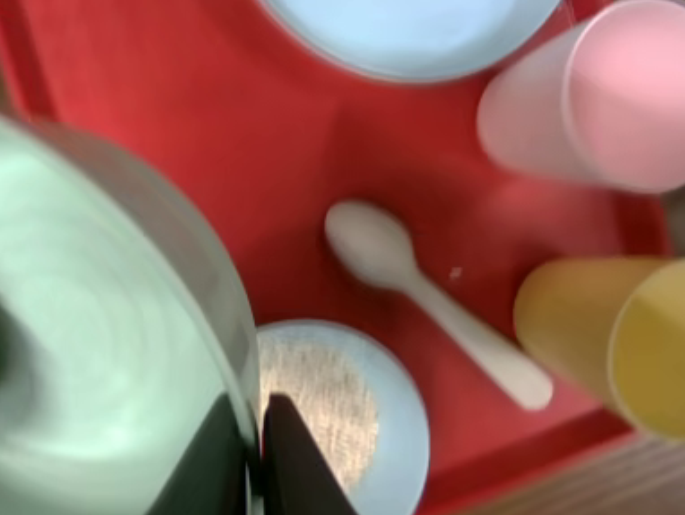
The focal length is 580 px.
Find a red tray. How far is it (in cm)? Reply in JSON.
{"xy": [147, 56], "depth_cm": 27.7}
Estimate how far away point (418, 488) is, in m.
0.267
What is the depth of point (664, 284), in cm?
23.8
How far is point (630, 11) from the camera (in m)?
0.226
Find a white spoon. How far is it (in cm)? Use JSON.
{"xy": [372, 244], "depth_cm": 28.5}
